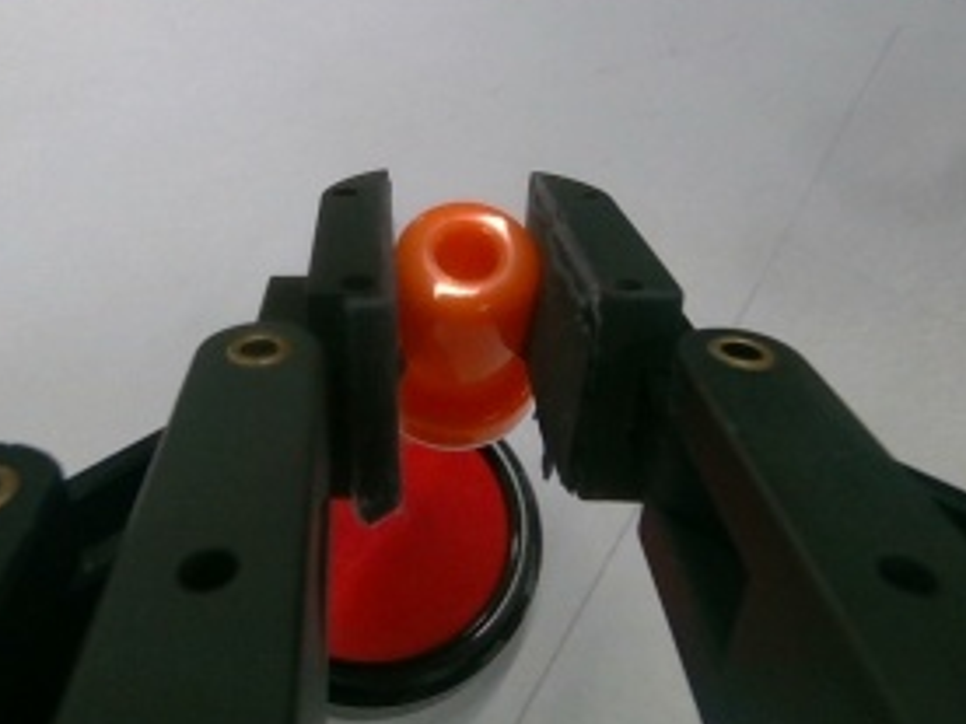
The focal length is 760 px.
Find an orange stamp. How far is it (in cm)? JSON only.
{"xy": [467, 320], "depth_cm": 9.5}
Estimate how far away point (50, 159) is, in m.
0.224
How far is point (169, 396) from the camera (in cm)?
17.5
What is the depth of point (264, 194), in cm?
22.4
